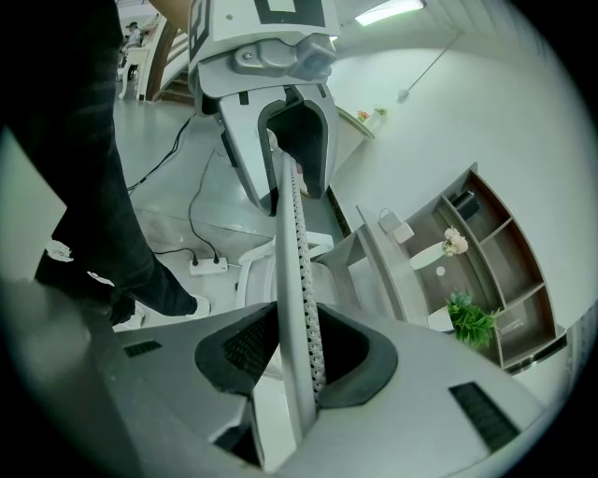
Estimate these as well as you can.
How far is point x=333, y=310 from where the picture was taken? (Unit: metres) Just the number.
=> 0.092
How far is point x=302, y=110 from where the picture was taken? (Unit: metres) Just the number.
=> 0.101
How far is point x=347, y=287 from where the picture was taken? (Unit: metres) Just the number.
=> 0.850
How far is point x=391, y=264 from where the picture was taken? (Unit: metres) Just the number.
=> 0.467
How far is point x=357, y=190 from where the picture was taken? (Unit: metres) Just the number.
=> 1.169
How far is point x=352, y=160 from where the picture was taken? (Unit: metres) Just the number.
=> 1.262
